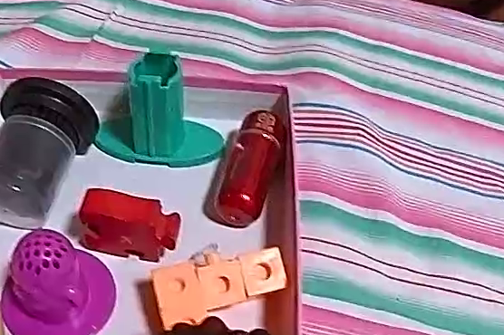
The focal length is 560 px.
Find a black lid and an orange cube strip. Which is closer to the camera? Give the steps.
Black lid: pixel (55, 106), depth: about 28.2 cm
Orange cube strip: pixel (218, 280), depth: about 24.7 cm
Compare the depths: 24.7 < 28.2
Answer: orange cube strip
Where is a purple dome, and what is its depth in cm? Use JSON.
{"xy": [56, 283], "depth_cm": 22.9}
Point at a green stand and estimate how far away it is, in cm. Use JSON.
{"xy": [159, 119], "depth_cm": 29.7}
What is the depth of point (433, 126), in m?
0.35
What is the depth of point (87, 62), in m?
0.39
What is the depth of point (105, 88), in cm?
33.7
